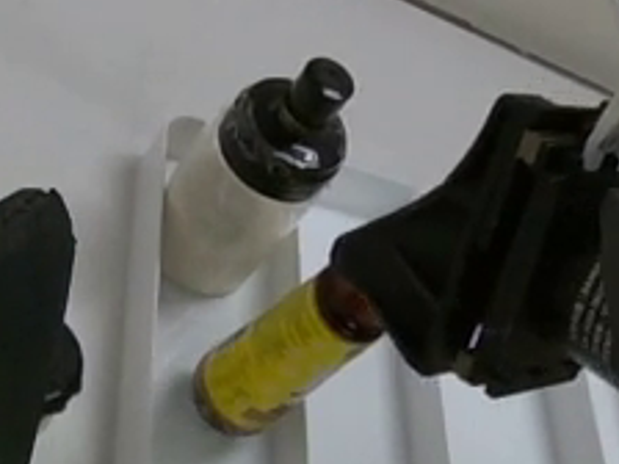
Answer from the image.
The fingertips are 0.337 m off the tabletop.
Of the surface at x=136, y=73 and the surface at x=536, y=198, the surface at x=136, y=73 is lower.
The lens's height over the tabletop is 0.439 m.
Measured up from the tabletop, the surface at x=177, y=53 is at 0.000 m.
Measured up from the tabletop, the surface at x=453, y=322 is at 0.191 m.
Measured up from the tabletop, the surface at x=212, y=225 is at 0.054 m.
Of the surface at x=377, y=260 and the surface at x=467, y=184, the surface at x=467, y=184 is higher.
